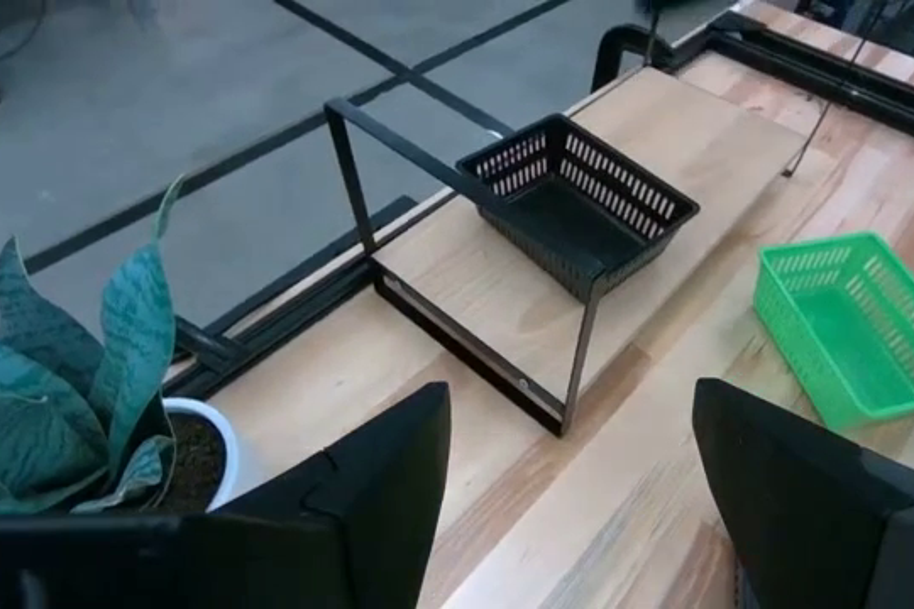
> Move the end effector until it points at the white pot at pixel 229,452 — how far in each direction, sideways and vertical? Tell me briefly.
Move the gripper 6.8 in to the left and 4.8 in down.
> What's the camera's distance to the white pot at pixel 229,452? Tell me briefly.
Depth: 11.9 in.
